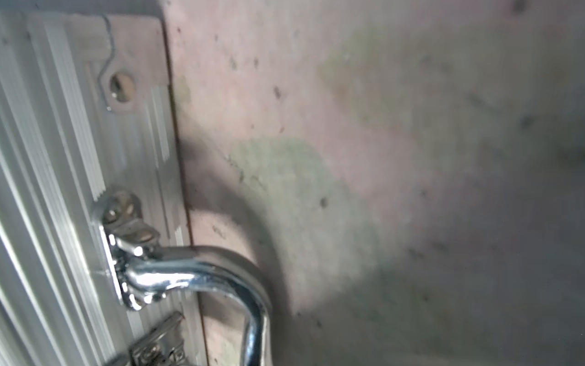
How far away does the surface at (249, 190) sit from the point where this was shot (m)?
0.079 metres.
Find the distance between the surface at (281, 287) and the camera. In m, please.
0.083 metres.
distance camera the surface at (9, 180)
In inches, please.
2.1 inches.
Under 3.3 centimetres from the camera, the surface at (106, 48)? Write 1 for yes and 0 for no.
0
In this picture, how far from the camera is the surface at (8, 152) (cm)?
5.3 centimetres.
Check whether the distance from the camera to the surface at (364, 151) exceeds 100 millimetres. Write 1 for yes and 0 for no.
0
